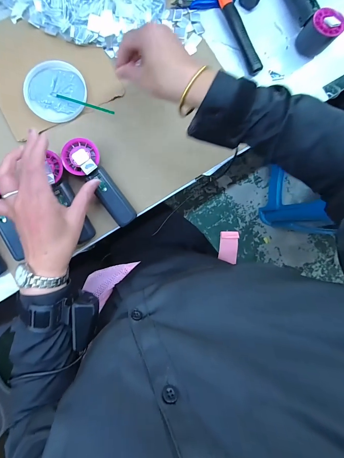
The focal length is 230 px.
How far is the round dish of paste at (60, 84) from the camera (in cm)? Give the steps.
Opposite edges: (22, 92), (87, 92)
Actual size ≈ 11.2 cm
Apparent size = 87 - 22 = 65 px
Distance = focal length * actual size / apparent size = 230 * 11.2 / 65 = 39.6 cm
